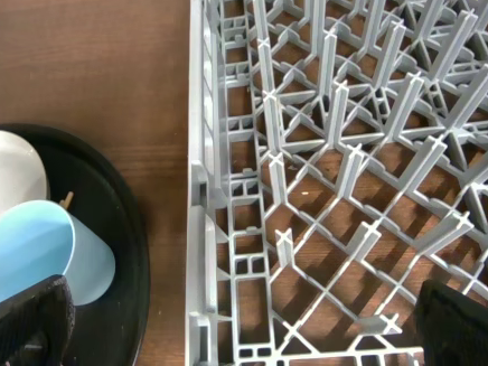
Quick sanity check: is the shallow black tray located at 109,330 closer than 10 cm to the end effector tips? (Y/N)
N

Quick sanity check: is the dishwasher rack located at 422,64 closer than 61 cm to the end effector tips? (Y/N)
Y

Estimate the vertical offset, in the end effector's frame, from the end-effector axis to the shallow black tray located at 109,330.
18.3 cm down

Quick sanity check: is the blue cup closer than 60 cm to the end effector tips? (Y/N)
Y

